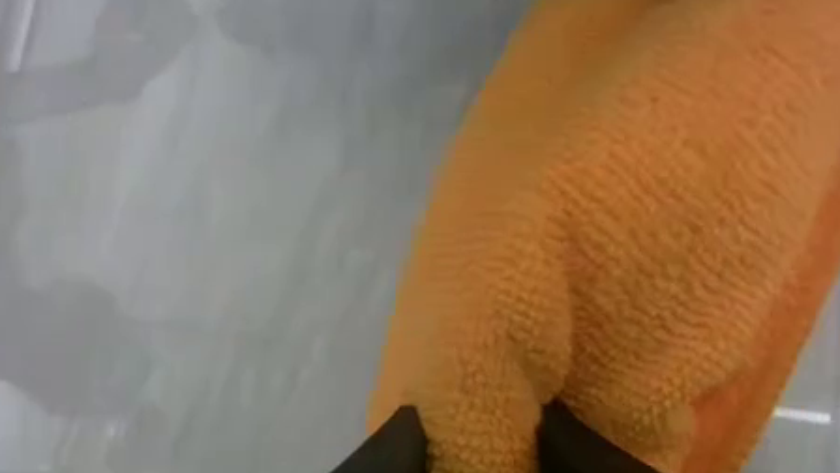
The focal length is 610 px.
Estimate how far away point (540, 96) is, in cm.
10.8
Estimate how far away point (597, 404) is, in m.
0.100
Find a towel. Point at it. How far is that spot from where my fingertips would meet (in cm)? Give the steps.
Where the fingertips would meet: at (486, 428), depth ≈ 10.9 cm
Towel: at (636, 235), depth ≈ 9.5 cm
Ahead = object depth − fingertip depth = 9.5 − 10.9 = -1.4 cm
Right of the fingertips ≈ 2.2 cm
Down from the fingertips ≈ -3.3 cm
Distance = √(ahead² + right² + down²) = √((-1.4)² + 2.2² + (-3.3)²) = 4.2 cm
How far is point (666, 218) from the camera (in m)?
0.095
